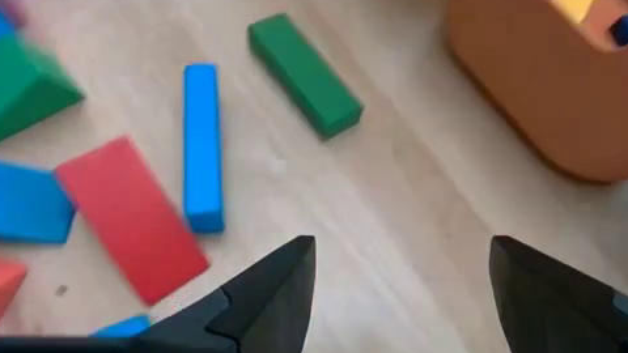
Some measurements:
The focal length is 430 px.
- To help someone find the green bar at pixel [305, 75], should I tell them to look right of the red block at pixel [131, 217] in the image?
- Yes
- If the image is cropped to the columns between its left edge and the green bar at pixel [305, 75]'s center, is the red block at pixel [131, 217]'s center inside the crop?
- Yes
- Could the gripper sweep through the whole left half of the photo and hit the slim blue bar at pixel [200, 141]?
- Yes
